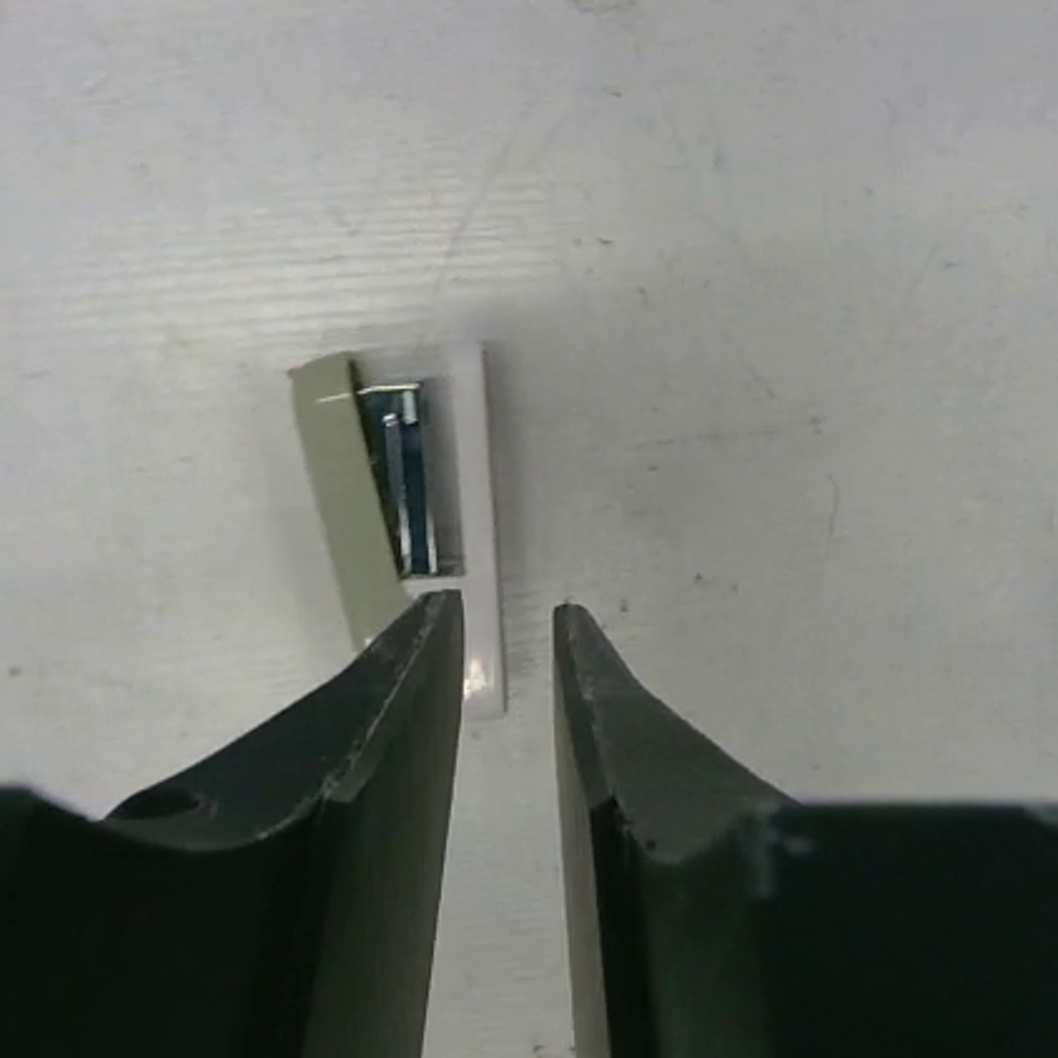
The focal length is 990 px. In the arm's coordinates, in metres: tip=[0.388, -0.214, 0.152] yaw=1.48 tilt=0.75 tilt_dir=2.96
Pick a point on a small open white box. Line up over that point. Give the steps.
Small open white box: at (414, 500)
Going straight down, the gripper lands at: (487, 510)
Offset right in the image ≈ -0.018 m
Offset up in the image ≈ 0.004 m
Image right, in the arm's axes = (cos(yaw), sin(yaw)) = (cos(1.48), sin(1.48)) = (0.091, 0.996)
Image up, in the arm's axes = (-sin(yaw), cos(yaw)) = (-0.996, 0.091)
Move = offset right · image right + offset up · image up = -0.018 · (0.091, 0.996) + 0.004 · (-0.996, 0.091) = (-0.006, -0.018) m
Goal = tip + move = (0.388, -0.214) + (-0.006, -0.018) = (0.382, -0.232) m
Distance to move = √((-0.006)² + (-0.018)²) = 0.019 m
Lined up already (within 0.02 m)? 0.019 < 0.02, so yes
